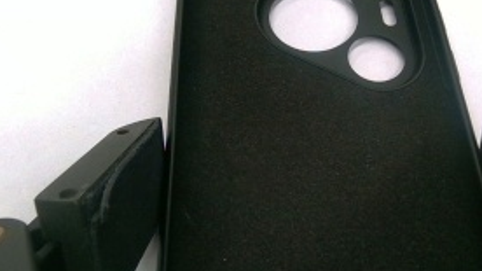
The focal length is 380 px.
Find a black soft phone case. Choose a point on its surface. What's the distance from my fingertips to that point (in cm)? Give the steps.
Where the fingertips would meet: pixel (315, 156), depth ≈ 11.2 cm
Black soft phone case: pixel (334, 242), depth ≈ 8.3 cm
Forward = object depth - fingertip depth = 8.3 - 11.2 = -2.9 cm
Right of the fingertips ≈ 0.1 cm
Down from the fingertips ≈ 1.7 cm
Distance = sqrt(forward^2 + right^2 + down^2) = sqrt((-2.9)^2 + 0.1^2 + 1.7^2) = 3.4 cm
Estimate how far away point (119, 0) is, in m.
0.132
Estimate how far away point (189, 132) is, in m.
0.094
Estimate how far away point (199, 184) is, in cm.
8.9
